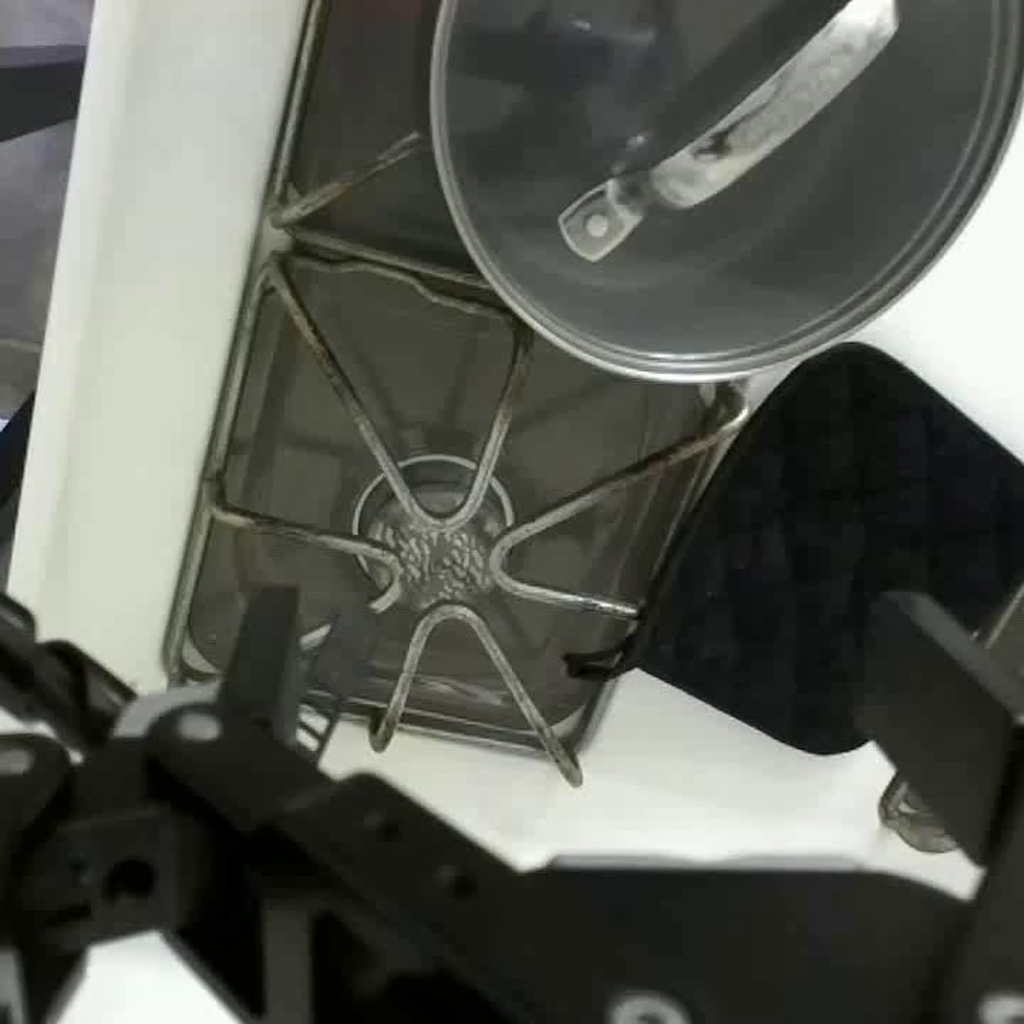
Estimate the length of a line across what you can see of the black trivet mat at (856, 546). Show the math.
True size ≈ 17.2 cm
Endpoints: (741, 722), (950, 403)
Size in pixels = √((950 − 741)² + (722 − 403)²) = 381 px
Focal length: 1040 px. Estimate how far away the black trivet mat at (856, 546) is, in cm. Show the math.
Distance = focal length × true size / size in pixels = 1040 × 17.2 / 381 = 47.0 cm
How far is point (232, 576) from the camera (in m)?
0.492
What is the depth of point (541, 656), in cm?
51.5
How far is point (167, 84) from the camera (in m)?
0.388
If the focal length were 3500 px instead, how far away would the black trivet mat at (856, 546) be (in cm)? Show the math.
Distance = focal length × true size / size in pixels = 3500 × 17.2 / 381 = 158.0 cm
